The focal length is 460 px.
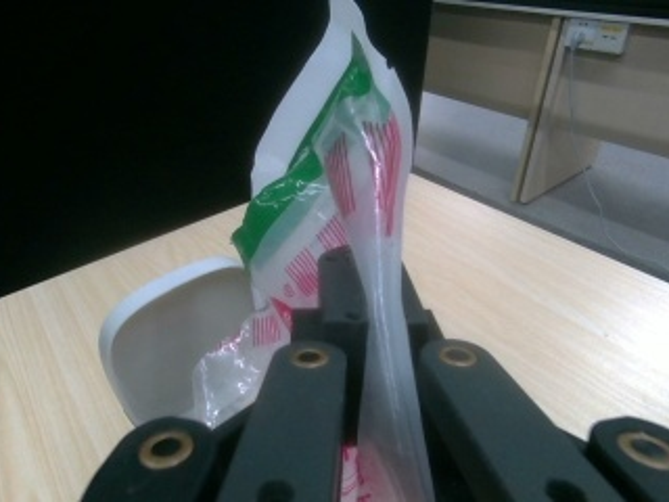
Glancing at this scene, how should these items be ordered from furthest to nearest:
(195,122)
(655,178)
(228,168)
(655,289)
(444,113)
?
(444,113), (655,178), (228,168), (195,122), (655,289)

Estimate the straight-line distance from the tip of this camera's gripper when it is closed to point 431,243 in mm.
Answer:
408

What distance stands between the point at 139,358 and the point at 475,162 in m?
2.16

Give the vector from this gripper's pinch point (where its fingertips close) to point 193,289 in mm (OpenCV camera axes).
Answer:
(-60, 9, 68)

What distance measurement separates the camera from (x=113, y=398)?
341mm

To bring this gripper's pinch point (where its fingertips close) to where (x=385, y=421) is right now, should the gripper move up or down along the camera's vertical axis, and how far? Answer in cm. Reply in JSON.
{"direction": "down", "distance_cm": 2.1}

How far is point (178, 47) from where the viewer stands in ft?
2.65

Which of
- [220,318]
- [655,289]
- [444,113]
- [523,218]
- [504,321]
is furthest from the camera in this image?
[444,113]

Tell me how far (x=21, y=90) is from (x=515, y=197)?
166.5 cm

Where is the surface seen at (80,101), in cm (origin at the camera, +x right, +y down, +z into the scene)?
(-43.4, -25.6, 75.3)

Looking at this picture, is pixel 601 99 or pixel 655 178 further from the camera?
pixel 655 178

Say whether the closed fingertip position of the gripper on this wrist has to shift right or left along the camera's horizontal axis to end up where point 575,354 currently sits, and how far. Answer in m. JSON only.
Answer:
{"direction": "right", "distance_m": 0.193}

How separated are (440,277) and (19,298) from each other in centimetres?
42.0

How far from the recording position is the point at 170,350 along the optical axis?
0.19 m

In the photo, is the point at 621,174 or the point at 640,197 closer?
the point at 640,197

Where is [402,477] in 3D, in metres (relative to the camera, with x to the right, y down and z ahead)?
(0.010, 0.035, 0.071)

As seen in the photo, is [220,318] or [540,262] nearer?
[220,318]

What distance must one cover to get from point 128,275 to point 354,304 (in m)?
0.44

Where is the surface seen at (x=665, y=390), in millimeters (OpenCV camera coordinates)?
(248, 104, 350)

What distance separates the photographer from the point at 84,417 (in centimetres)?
32.7

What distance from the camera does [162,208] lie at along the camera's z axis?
92.9 centimetres

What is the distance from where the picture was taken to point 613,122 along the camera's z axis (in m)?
1.50

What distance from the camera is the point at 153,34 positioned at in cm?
77.5

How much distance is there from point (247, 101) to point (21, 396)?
73.0cm

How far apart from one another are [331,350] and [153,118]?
0.88 m

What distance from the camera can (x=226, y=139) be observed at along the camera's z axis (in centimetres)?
94.3

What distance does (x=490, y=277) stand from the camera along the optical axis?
0.46 m
